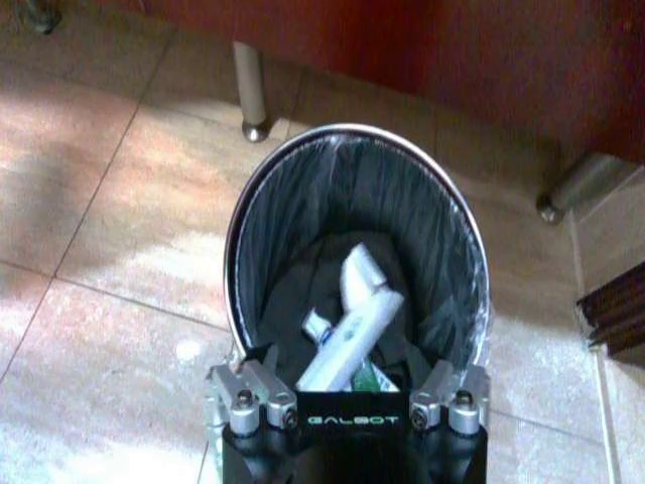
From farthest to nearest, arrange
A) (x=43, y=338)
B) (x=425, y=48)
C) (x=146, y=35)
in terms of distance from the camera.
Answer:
1. (x=146, y=35)
2. (x=43, y=338)
3. (x=425, y=48)

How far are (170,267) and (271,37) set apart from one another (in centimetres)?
32.4

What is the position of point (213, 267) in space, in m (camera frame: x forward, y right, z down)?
(0.563, -0.191, 0.025)

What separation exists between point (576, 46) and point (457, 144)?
1.040ft

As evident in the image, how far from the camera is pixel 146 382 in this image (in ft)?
1.61

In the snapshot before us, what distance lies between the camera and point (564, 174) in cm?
60.3

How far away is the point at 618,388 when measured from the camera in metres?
0.53

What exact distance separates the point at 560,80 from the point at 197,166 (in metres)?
0.59

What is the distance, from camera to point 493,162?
2.254 feet

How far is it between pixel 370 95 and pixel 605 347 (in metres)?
0.56

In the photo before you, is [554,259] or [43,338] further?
[554,259]

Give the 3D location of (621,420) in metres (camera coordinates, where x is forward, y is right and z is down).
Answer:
(0.518, 0.470, 0.205)

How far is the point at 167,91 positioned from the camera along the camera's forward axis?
0.69 metres

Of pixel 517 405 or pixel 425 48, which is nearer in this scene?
pixel 425 48

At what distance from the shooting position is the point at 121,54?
2.324 feet

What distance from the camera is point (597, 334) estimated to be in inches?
21.51

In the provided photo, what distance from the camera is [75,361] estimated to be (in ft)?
1.62

